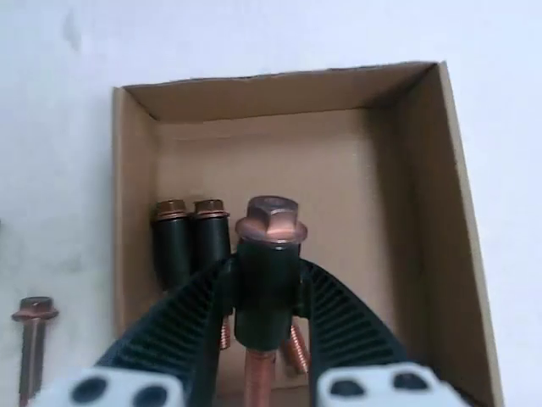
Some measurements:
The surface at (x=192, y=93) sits 18.1 cm from the camera.
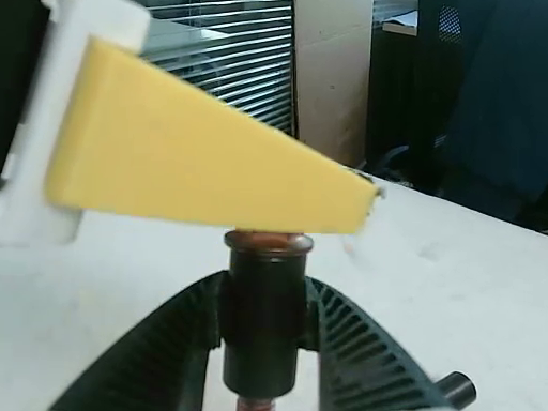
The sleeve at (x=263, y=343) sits 12.3 cm from the camera.
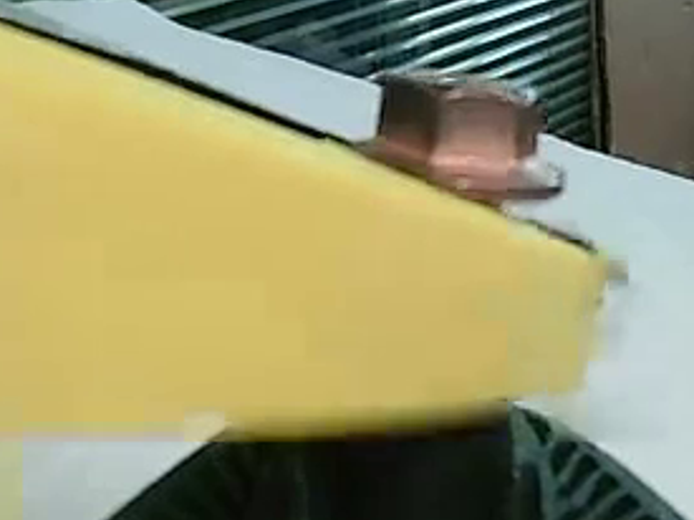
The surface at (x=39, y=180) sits 8.0 cm from the camera.
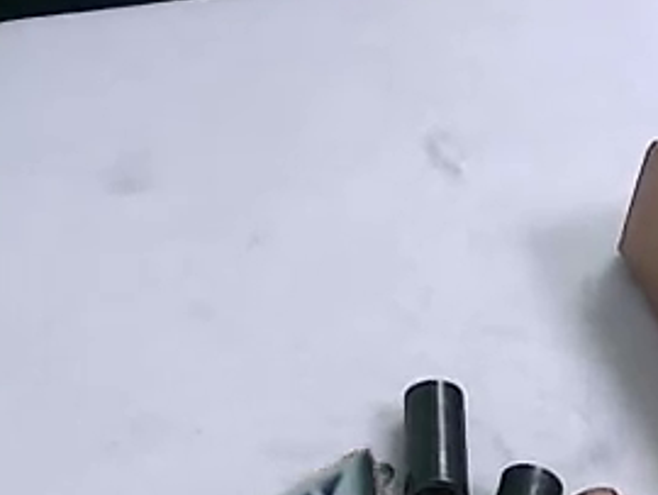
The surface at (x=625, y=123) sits 43.6 cm from the camera.
